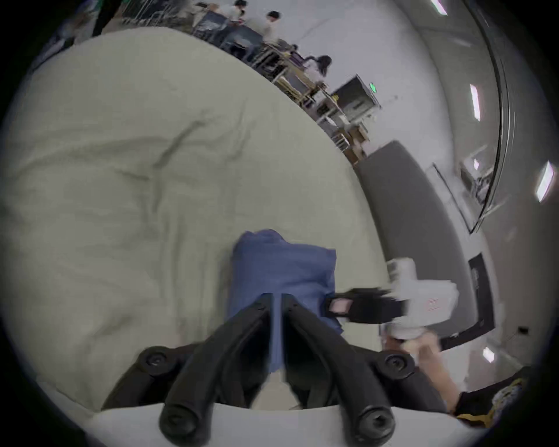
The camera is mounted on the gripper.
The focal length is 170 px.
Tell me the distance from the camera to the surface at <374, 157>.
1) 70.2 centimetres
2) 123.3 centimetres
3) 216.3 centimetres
2) 123.3 centimetres

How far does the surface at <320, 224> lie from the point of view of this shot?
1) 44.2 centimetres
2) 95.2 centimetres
1) 44.2 centimetres

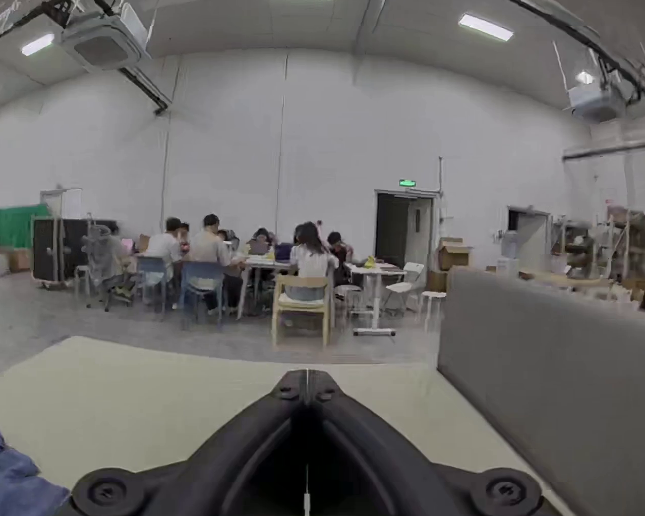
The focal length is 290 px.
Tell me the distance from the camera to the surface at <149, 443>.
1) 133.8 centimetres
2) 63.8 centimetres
2) 63.8 centimetres

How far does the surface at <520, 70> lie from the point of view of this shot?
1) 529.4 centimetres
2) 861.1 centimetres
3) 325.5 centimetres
1) 529.4 centimetres

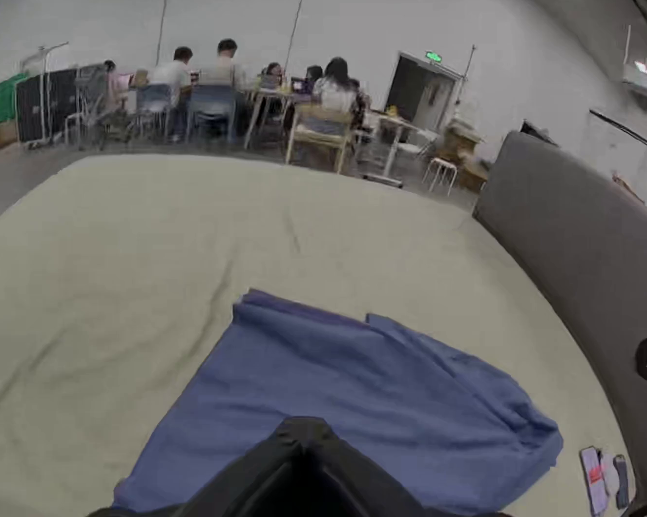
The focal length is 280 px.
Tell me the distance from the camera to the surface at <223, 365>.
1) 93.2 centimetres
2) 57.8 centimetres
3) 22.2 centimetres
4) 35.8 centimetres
4) 35.8 centimetres

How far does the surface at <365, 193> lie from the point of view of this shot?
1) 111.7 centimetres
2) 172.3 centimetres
1) 111.7 centimetres

